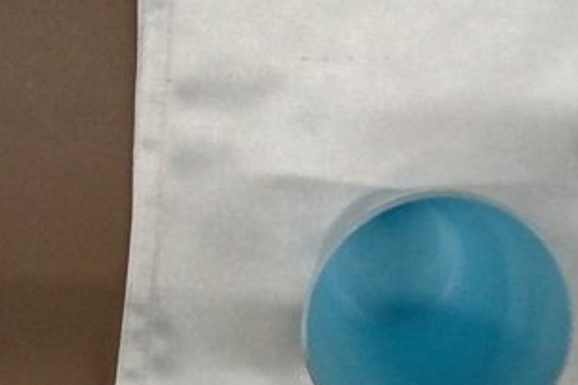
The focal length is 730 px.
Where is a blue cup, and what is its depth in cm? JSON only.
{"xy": [440, 320], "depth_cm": 27.9}
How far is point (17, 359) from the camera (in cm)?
28.8
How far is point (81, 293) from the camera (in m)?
0.286
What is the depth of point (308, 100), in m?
0.277
